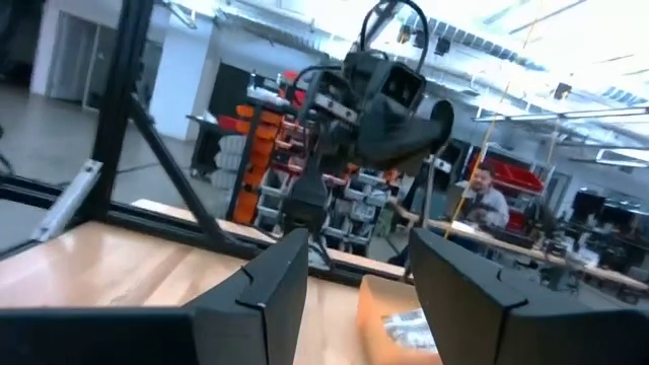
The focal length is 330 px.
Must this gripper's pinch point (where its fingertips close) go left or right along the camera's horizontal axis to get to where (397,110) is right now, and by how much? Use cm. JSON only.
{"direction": "right", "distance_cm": 5.3}

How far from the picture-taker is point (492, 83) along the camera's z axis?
14.453ft

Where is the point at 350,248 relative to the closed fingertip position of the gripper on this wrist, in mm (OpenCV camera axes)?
(153, 429, 2151)

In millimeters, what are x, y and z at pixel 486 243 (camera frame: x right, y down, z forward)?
(1087, 408, 2222)

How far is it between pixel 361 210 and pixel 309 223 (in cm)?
162.4

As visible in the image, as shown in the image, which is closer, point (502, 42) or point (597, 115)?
point (502, 42)

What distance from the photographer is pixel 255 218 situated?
8.478ft

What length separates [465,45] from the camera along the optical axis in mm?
4146

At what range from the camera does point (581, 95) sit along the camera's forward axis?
14.510 ft

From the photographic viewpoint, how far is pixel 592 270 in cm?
224.7

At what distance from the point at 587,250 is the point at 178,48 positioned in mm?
5352

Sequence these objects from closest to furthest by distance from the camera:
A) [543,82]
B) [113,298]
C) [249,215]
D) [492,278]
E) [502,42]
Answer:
1. [492,278]
2. [113,298]
3. [249,215]
4. [502,42]
5. [543,82]

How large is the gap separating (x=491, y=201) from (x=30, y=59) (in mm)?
6044

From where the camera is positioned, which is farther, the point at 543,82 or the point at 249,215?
the point at 543,82

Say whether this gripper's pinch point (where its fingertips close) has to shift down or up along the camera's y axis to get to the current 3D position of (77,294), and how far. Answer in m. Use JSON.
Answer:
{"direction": "down", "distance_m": 0.114}

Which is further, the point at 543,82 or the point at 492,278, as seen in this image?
the point at 543,82

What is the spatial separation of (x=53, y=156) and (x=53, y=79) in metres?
2.413

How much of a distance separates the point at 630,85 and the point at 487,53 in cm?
172.9

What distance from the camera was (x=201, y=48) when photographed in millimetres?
4752

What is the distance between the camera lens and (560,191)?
4.640 meters

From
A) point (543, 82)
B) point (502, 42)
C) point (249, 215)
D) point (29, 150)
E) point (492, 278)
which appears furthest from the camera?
point (543, 82)

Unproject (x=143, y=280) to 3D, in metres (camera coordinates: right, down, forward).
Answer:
(-0.256, 0.135, 0.455)

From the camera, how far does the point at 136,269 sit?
1.565 feet

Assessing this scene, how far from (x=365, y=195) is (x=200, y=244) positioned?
1670 mm

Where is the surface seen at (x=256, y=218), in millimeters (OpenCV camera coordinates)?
(-548, 269, 2547)

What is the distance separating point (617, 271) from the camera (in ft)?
8.384

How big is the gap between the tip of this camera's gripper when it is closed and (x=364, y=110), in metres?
0.216
